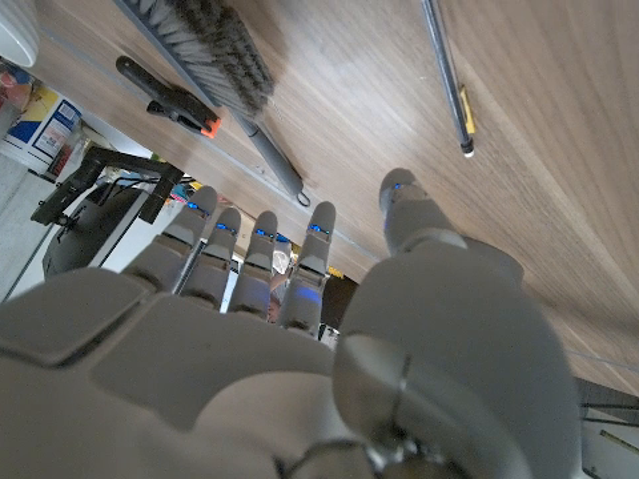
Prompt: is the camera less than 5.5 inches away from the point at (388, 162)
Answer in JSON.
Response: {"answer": false}

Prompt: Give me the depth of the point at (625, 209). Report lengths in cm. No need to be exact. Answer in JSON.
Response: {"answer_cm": 22}

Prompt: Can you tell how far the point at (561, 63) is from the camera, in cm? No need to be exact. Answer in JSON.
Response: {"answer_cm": 16}

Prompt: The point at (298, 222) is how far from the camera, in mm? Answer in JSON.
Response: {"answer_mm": 614}

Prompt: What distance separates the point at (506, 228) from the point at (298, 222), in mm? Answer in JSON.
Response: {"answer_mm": 383}

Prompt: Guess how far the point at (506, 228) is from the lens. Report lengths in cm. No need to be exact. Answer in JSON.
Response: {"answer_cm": 31}

